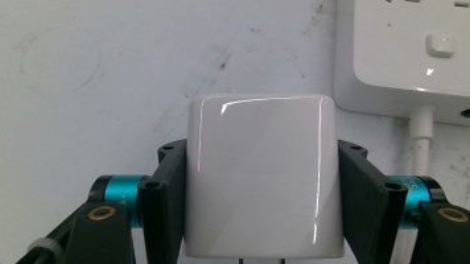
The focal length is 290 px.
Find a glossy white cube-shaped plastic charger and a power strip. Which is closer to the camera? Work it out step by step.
Glossy white cube-shaped plastic charger: at (263, 207), depth ≈ 7.4 cm
Power strip: at (425, 52), depth ≈ 14.2 cm
Comparison: 7.4 < 14.2
Answer: glossy white cube-shaped plastic charger
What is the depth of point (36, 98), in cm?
17.2
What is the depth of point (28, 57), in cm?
17.9
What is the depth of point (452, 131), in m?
0.163
